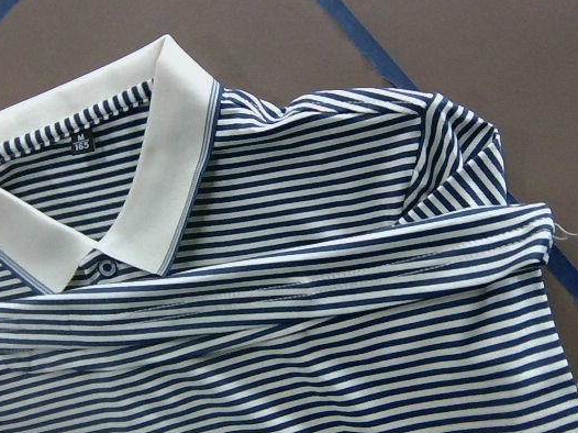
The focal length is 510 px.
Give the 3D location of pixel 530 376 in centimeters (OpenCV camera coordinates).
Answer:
(11.7, 7.7, 24.8)

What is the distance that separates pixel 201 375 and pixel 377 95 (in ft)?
0.583

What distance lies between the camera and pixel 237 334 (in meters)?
0.275

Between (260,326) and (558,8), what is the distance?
22.3cm

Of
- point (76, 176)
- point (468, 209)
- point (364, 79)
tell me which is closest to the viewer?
point (468, 209)

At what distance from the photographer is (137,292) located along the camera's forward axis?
0.918ft

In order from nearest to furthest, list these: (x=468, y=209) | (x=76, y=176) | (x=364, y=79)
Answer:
(x=468, y=209)
(x=364, y=79)
(x=76, y=176)

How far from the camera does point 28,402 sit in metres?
0.302

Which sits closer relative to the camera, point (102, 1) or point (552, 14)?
point (552, 14)

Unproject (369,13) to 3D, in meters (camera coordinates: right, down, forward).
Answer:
(0.043, -0.109, 0.271)

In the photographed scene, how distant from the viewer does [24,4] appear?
0.310 m

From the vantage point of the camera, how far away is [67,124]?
0.963 ft

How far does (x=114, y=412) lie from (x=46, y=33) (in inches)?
9.03

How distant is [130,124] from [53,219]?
0.072m

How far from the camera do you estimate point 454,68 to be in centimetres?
26.4

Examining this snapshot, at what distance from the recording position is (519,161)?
0.259 m

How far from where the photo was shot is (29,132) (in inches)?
11.71

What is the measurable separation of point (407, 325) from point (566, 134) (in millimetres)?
125

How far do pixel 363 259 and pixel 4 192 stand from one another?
21.1 cm

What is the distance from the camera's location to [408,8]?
10.52 inches

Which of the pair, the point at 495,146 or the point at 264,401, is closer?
the point at 495,146

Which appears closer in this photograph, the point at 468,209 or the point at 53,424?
the point at 468,209

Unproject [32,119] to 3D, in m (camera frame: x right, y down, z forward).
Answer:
(-0.151, -0.057, 0.297)
